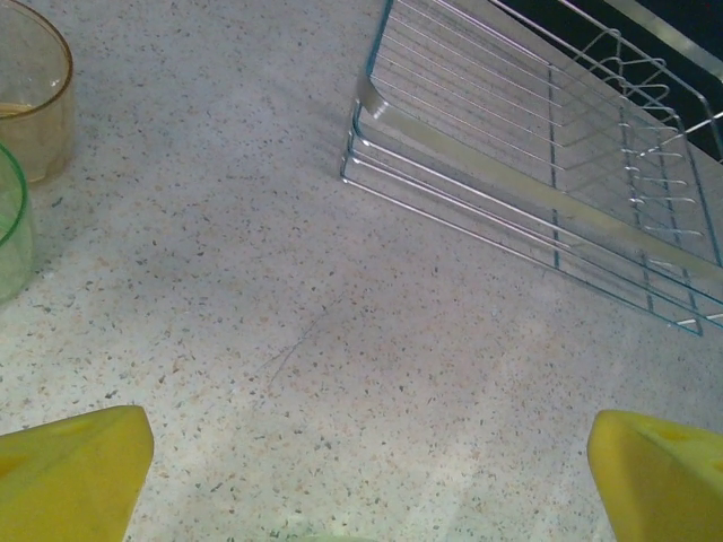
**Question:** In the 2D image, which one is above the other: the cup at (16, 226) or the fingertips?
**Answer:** The cup at (16, 226)

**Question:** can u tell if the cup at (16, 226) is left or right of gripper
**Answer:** Left

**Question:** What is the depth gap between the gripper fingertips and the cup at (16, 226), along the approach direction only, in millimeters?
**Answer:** 95 mm

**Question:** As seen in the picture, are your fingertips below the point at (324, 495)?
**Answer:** No

